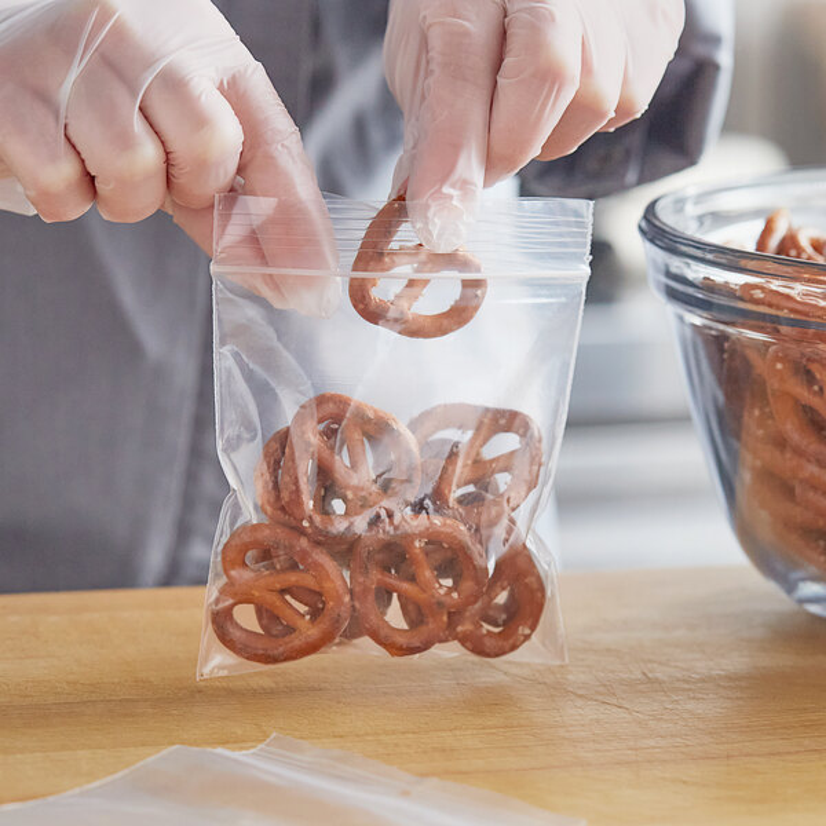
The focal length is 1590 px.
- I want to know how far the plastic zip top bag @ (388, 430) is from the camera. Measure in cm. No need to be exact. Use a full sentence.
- The camera sees the plastic zip top bag @ (388, 430) at a depth of 41 cm.
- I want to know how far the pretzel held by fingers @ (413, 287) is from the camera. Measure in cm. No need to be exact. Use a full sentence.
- The camera sees the pretzel held by fingers @ (413, 287) at a depth of 41 cm.
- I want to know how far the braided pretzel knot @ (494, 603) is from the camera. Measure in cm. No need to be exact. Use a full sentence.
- The camera sees the braided pretzel knot @ (494, 603) at a depth of 43 cm.
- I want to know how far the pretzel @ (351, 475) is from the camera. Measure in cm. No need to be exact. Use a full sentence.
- The camera sees the pretzel @ (351, 475) at a depth of 41 cm.
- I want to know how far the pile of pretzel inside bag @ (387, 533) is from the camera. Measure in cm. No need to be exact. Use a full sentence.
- The camera sees the pile of pretzel inside bag @ (387, 533) at a depth of 41 cm.
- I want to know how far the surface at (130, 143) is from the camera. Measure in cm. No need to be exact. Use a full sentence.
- The camera sees the surface at (130, 143) at a depth of 41 cm.
